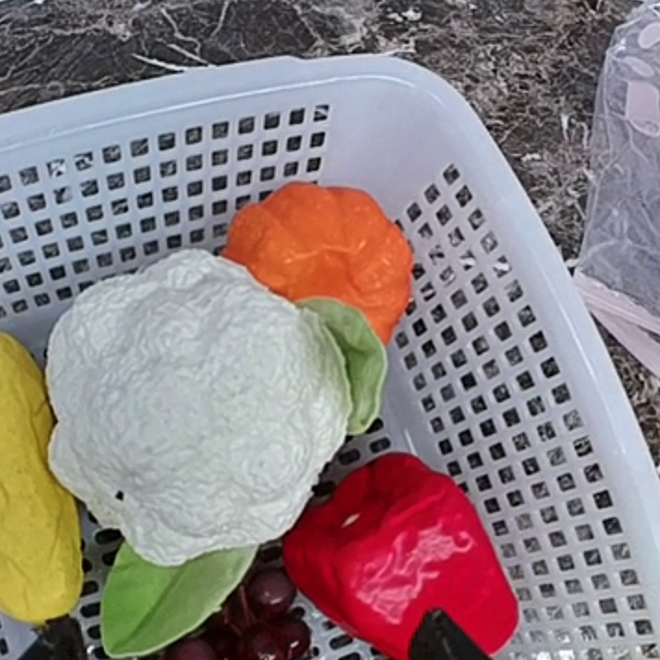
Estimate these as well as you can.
**Question:** If tape were laid horizontally from the left edge of the picture, which would it reach only using more tape, the cauliflower or the red pepper at (397, 547)?
**Answer:** the red pepper

**Question:** If a cursor that belongs on the red pepper at (397, 547) sat on the cauliflower instead, which way would it be off, left or right?
**Answer:** left

**Question:** For a loop over y counting down from height-1 in top-left-origin pixel coordinates, which is reached first, the red pepper at (397, 547) or the cauliflower?
**Answer:** the red pepper

**Question:** If the photo is trimmed a little at a time from the bottom, which of the cauliflower or the red pepper at (397, 547) gets cut off first?
**Answer:** the red pepper

